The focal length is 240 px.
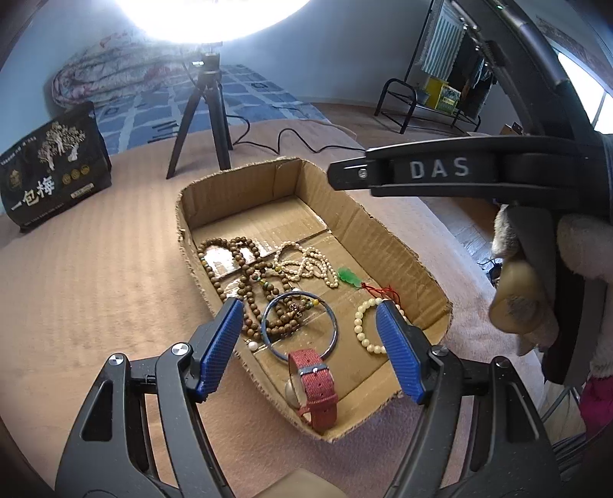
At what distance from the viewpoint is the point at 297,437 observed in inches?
5.89

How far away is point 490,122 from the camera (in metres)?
1.92

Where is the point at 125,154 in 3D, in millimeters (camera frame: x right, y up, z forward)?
(-362, 174, 340)

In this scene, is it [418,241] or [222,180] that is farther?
[418,241]

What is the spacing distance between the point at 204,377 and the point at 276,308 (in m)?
0.15

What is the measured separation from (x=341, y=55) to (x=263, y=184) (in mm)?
1772

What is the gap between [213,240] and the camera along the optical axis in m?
0.25

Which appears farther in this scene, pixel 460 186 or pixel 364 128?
pixel 364 128

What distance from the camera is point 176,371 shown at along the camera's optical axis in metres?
0.06

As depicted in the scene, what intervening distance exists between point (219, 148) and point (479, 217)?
1.34m

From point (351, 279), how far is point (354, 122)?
1.57m

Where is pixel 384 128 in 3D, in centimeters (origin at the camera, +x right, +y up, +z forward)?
(57.0, 85.1, 155.4)

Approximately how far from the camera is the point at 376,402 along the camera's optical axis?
13.3 cm

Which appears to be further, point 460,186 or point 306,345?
point 306,345

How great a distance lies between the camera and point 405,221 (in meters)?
0.36

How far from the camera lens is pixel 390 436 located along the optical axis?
15.6 cm

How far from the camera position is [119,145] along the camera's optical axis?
0.38 metres
